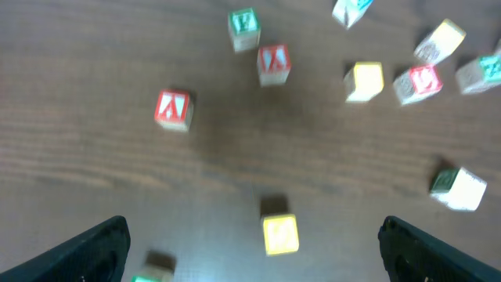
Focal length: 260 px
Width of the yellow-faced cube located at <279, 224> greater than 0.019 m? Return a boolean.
True
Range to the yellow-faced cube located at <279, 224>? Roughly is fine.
Approximately 0.24 m.
